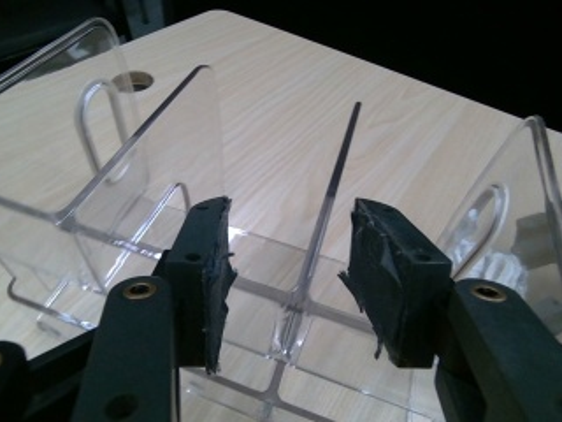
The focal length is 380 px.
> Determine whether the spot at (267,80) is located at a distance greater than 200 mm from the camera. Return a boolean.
true
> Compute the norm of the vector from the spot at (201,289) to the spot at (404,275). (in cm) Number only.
4.0
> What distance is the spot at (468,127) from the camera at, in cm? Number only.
43.8
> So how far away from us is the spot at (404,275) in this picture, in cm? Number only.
7.6
